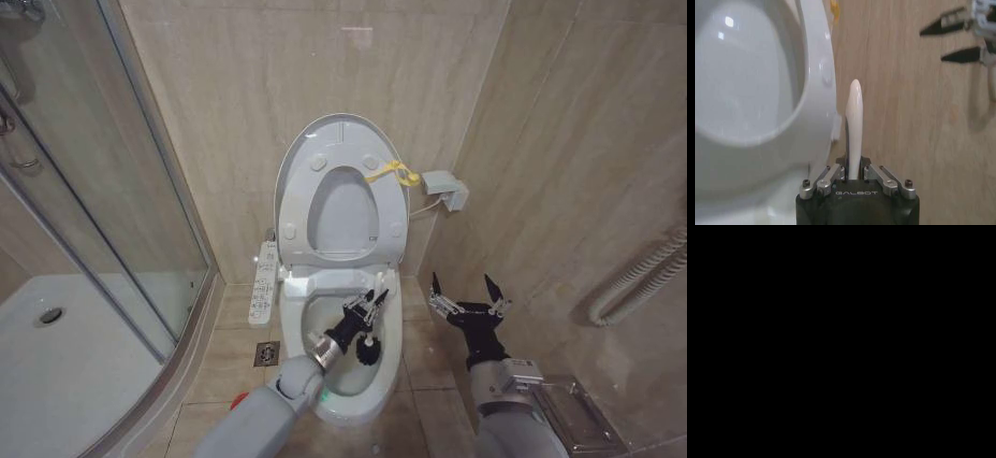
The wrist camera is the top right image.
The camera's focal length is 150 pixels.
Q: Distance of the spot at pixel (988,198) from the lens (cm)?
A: 40.7 cm
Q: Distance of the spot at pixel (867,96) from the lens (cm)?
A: 70.4 cm
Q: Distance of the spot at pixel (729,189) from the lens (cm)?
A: 24.0 cm
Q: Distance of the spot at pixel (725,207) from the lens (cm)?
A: 24.6 cm
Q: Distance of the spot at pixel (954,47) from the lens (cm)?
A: 51.4 cm
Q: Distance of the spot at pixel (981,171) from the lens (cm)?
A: 42.3 cm
